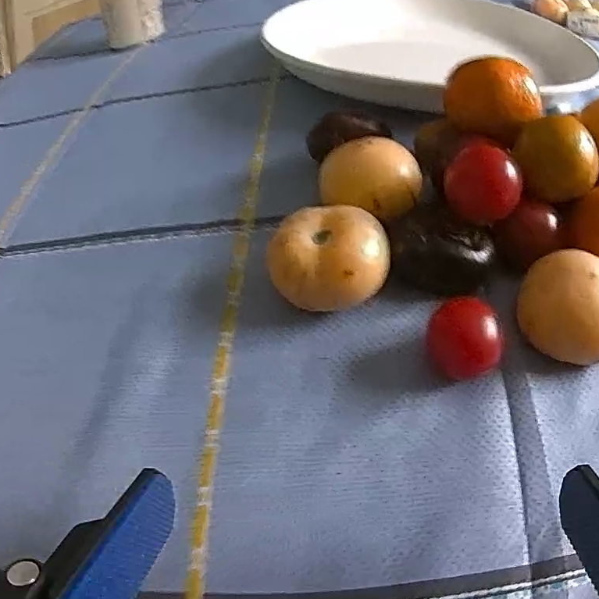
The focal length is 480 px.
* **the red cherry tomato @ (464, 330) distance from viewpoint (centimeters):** 15.5
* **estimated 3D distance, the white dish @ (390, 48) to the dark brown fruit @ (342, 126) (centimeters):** 19.1
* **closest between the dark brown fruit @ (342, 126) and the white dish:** dark brown fruit
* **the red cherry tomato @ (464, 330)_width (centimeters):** 2.6
